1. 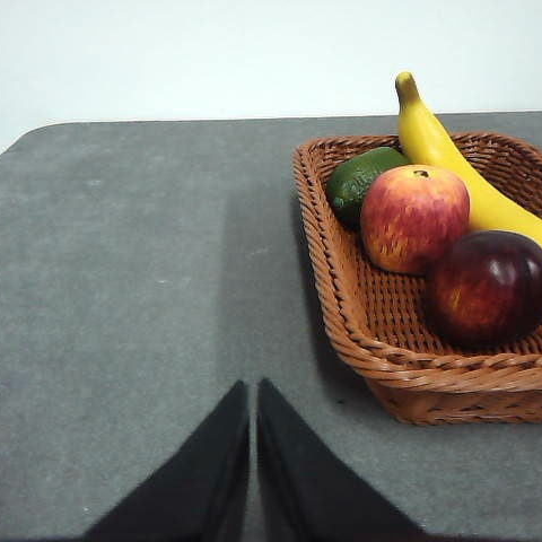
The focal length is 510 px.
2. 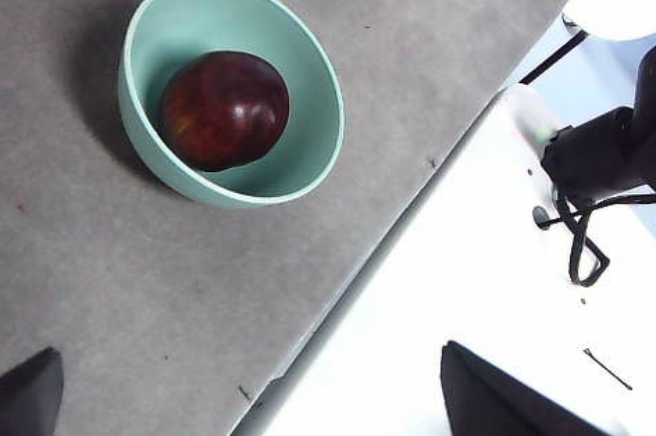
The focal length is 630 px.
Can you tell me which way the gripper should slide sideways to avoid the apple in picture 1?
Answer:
left
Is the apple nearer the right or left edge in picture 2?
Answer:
left
